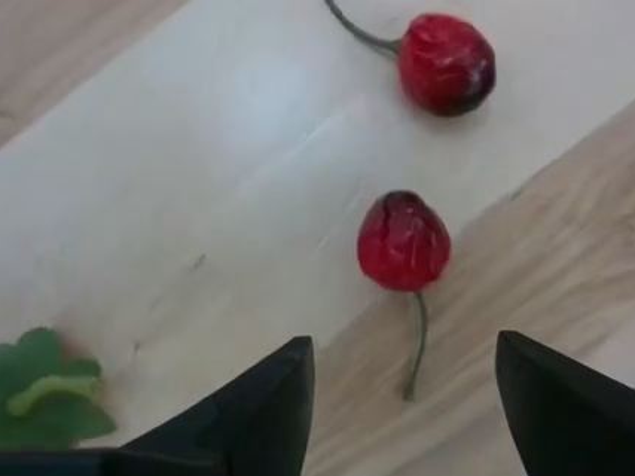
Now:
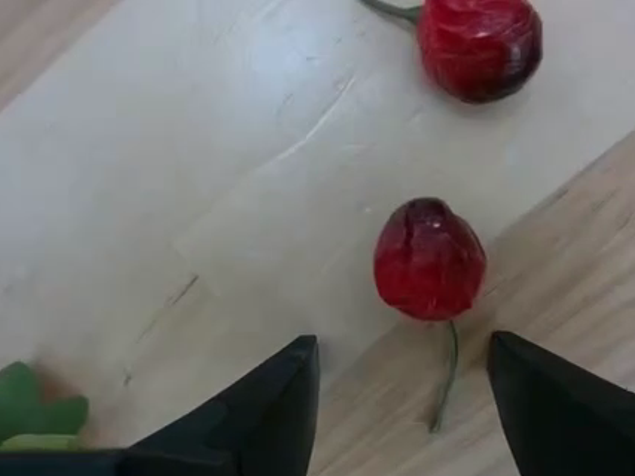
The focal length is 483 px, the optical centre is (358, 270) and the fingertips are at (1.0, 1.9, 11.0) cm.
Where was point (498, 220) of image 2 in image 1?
[462, 215]
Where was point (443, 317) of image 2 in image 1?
[414, 288]
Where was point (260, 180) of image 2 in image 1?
[263, 177]
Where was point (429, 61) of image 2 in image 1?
[406, 82]
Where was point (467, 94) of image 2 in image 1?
[438, 108]
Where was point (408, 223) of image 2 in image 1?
[386, 209]
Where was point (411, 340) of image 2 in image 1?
[386, 316]
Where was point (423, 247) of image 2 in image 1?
[398, 228]
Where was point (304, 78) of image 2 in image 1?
[303, 94]
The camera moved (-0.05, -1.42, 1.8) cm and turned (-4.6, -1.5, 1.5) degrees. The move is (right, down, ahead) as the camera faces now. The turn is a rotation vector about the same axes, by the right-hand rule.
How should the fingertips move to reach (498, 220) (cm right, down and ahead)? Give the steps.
In image 1: (462, 215)
Lens distortion: small
Without the rotation = (462, 215) rotated by (4.6, 1.5, -1.5) degrees = (475, 172)
Shift in y = 172 - 220 = -48 px
Pixels from centre = 172 - 270 = -98 px
Depth = (focal length * move down - pixels from centre * move ahead) / shift = (483 * (-1.42) - (-98) * 1.8) / (-48) = (-685.86 - (-176.4)) / (-48) = -509.46 / (-48) = 10.6 cm
Right of the camera = (x - centre x) * depth / focal length = (498 - 358) * 10.6 / 483 = 3.1 cm
Down from the camera = (y - centre y) * depth / focal length = (220 - 270) * 10.6 / 483 = -1.1 cm
Offset = (right, down, depth) - fingertips = (3.1, -1.1, 10.6) - (1.0, 1.9, 11.0) = (2.1, -3.0, -0.4) cm
Between the fingers? no
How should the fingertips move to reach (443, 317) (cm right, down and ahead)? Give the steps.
In image 1: (414, 288)
Lens distortion: small
Without the rotation = (414, 288) rotated by (4.6, 1.5, -1.5) degrees = (427, 248)
Shift in y = 248 - 317 = -69 px
Pixels from centre = 248 - 270 = -22 px
Depth = (focal length * move down - pixels from centre * move ahead) / shift = (483 * (-1.42) - (-22) * 1.8) / (-69) = (-685.86 - (-39.6)) / (-69) = -646.26 / (-69) = 9.4 cm
Right of the camera = (x - centre x) * depth / focal length = (443 - 358) * 9.4 / 483 = 1.7 cm
Down from the camera = (y - centre y) * depth / focal length = (317 - 270) * 9.4 / 483 = 0.9 cm
Offset = (right, down, depth) - fingertips = (1.7, 0.9, 9.4) - (1.0, 1.9, 11.0) = (0.7, -1.0, -1.6) cm
Between the fingers? maybe
